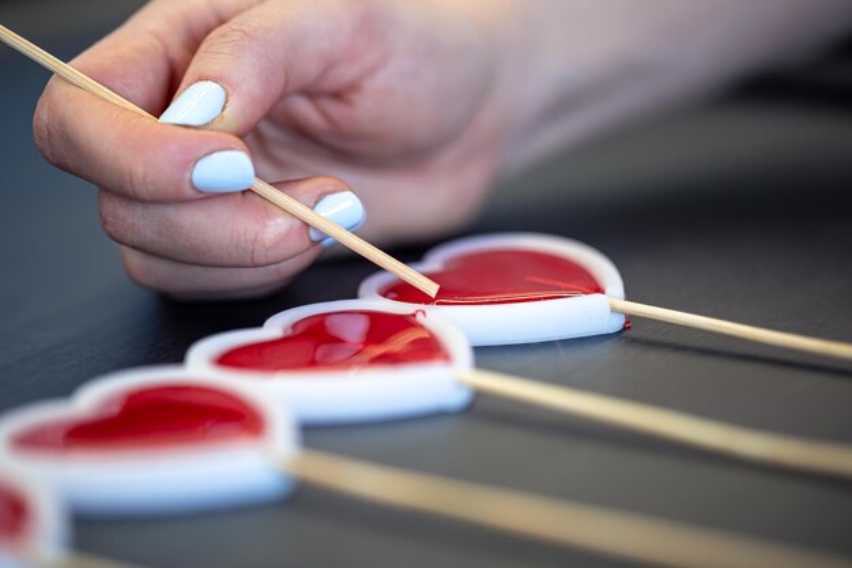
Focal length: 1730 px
Looking at this photo, what's the depth of the white candy border at pixel [349, 384]? Report lengths in inches. Answer: 12.0 in
Looking at this photo, what's the depth of the glossy red candy at pixel [147, 422]? Report lengths in inches. Answer: 11.5 in
Looking at this photo, what's the depth of the heart-shaped lollipop at pixel [345, 363]? Report lengths in inches. Answer: 12.4 in
Measure the glossy red candy at pixel [147, 422] for me, longest side. Report lengths in inches. Answer: 1.6 in
I'd like the real length of the white candy border at pixel [349, 384], please. Report lengths in inches. Answer: 2.0 in
